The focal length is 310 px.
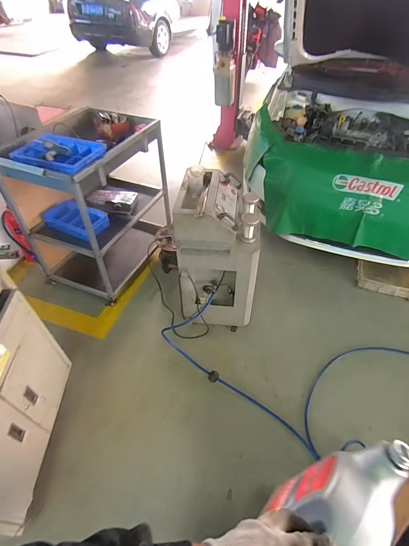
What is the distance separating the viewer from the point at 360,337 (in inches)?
85.11

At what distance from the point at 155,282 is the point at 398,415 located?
5.751 ft

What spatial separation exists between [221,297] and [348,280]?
108.1 cm

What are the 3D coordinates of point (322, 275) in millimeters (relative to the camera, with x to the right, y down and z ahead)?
(908, 20, 2348)

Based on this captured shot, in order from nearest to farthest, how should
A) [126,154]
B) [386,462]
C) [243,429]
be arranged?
1. [386,462]
2. [243,429]
3. [126,154]

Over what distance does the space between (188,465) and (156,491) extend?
17.5 cm

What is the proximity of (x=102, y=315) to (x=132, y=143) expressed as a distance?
44.29 inches

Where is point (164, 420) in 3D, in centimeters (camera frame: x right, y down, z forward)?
(-21.0, 78.5, 168.0)

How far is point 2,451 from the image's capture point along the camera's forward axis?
116.5cm

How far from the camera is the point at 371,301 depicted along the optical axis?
221.1 cm

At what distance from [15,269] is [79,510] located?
173.5 centimetres

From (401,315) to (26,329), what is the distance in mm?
2223

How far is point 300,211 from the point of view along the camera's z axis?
202.6 centimetres

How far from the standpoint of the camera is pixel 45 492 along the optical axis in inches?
59.45

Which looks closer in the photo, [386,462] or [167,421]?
[386,462]

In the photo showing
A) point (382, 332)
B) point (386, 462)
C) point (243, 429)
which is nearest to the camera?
point (386, 462)

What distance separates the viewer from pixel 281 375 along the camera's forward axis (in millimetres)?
1880

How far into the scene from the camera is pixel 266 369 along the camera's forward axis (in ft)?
6.346

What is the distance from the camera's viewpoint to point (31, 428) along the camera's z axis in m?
1.328

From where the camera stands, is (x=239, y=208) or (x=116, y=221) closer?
(x=239, y=208)

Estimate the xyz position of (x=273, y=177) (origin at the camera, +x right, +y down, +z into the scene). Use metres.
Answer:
(0.468, -0.639, 2.066)

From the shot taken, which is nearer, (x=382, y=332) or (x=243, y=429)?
(x=243, y=429)

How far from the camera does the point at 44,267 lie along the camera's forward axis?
2.338m
